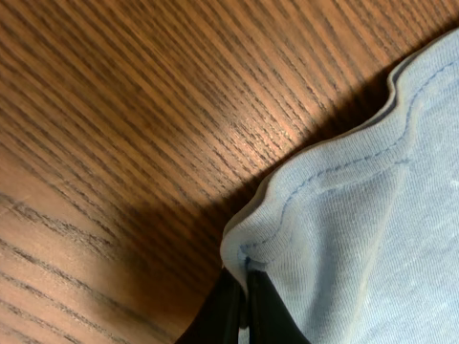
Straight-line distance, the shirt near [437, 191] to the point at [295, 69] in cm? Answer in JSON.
{"value_cm": 6.4}
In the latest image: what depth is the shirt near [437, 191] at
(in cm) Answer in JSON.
{"value_cm": 10.1}
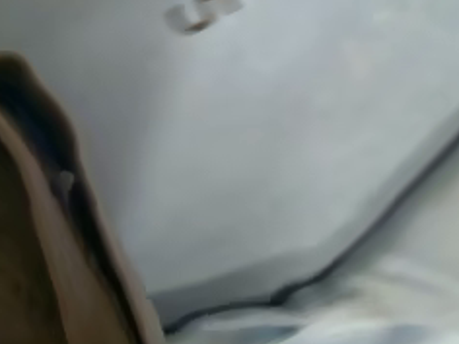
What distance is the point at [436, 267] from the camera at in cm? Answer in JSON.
{"value_cm": 17.2}
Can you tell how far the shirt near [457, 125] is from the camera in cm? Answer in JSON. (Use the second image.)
{"value_cm": 16.9}
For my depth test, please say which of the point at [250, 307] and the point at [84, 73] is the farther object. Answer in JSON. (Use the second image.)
{"value": "point at [250, 307]"}
